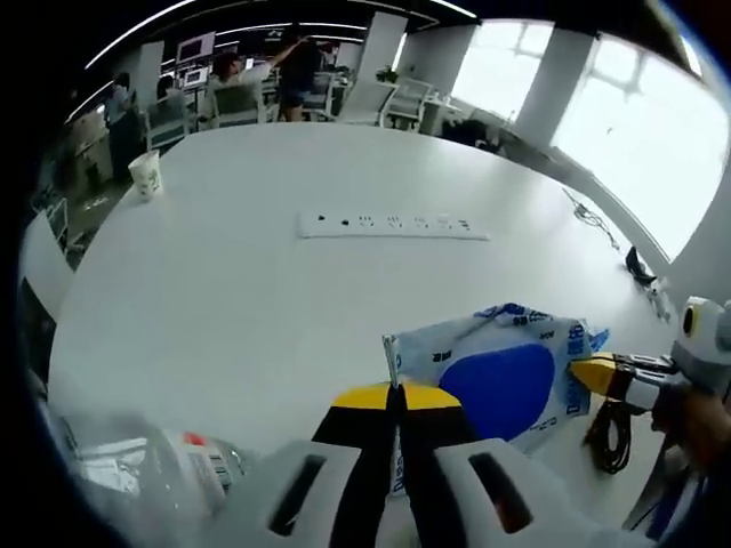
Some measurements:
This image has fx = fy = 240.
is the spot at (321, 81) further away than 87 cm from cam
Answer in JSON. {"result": true}
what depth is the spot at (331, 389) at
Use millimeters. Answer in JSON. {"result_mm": 174}
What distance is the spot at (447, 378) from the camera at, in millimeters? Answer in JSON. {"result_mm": 134}
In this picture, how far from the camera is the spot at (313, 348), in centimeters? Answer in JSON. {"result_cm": 19.4}
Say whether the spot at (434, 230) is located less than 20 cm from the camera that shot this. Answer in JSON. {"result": false}
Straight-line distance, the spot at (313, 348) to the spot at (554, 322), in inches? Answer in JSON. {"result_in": 8.3}
